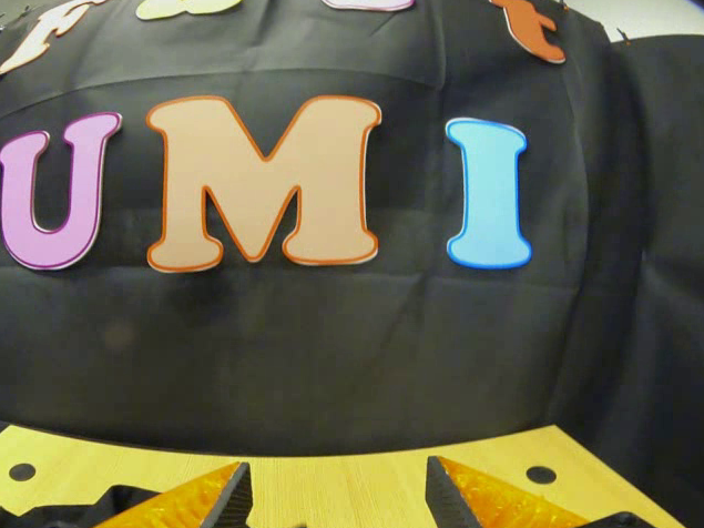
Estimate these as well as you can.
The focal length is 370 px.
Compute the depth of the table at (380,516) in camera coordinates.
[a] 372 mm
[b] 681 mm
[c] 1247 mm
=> [a] 372 mm
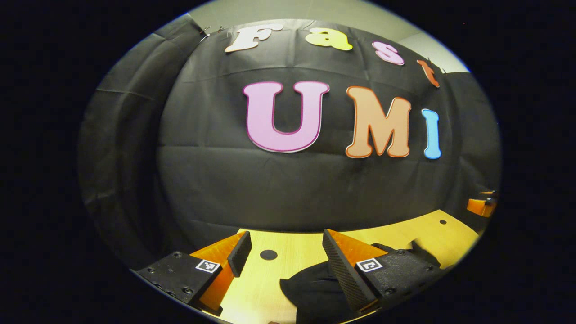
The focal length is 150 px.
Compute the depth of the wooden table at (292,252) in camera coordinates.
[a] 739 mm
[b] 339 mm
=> [b] 339 mm
